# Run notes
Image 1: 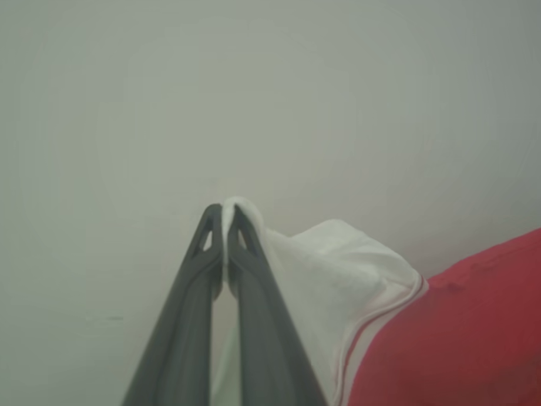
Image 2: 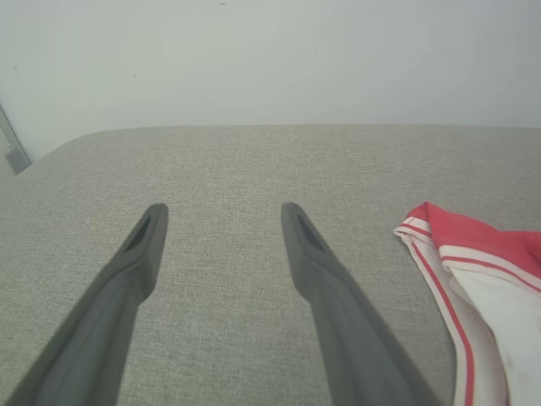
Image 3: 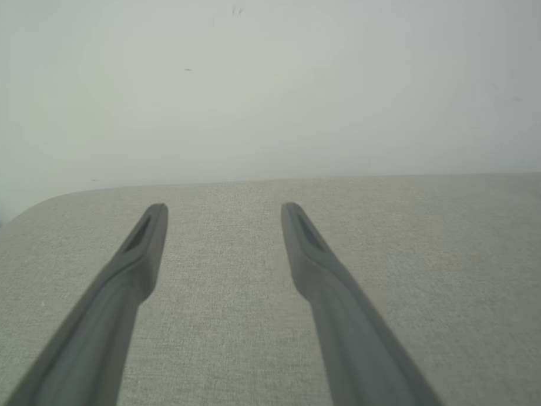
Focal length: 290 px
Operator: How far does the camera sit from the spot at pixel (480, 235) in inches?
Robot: That's 12.5 inches.
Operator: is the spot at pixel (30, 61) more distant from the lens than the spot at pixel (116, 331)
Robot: yes
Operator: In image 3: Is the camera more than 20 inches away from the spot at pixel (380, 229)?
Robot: no
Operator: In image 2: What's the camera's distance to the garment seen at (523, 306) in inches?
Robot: I'd say 6.7 inches.
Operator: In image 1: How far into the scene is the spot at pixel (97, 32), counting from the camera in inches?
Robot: Maybe 9.6 inches.
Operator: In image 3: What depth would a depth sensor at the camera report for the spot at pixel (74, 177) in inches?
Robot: Around 25.8 inches.
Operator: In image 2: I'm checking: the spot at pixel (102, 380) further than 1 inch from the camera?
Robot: yes
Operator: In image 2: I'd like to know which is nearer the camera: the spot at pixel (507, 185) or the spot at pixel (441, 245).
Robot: Pretty sure it's the spot at pixel (441, 245).
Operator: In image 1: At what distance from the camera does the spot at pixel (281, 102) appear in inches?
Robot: It's about 12.8 inches away.
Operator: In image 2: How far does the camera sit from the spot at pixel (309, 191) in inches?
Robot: The spot at pixel (309, 191) sits about 11.4 inches away.
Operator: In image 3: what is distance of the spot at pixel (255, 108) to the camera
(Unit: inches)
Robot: 23.1 inches.
